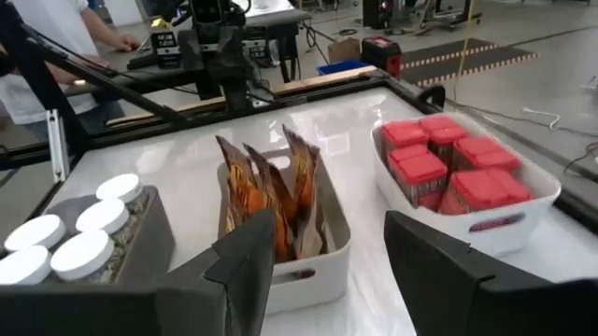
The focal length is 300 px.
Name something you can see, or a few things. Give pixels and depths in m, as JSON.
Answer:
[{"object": "white tray", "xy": [523, 224], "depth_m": 0.307}]

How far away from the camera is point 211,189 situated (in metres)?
0.508

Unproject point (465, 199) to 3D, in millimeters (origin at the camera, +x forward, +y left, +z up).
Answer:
(297, -160, -29)

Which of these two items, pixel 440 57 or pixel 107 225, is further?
pixel 440 57

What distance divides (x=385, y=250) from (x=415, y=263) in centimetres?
29.3

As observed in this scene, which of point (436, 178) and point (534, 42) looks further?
point (534, 42)

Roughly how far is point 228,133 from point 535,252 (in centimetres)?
57.6

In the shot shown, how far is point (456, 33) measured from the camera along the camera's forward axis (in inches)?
158.05

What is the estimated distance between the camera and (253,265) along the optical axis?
74 millimetres

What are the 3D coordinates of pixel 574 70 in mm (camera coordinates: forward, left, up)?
(2761, -2487, 917)

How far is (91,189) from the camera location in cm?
55.1

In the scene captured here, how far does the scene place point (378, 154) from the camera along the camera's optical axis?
0.423 m

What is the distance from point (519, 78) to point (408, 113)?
285.3cm

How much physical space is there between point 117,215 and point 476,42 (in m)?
4.520

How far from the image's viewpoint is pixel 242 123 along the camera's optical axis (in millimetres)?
713

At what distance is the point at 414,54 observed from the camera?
136.47 inches

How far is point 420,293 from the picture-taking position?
0.080 m
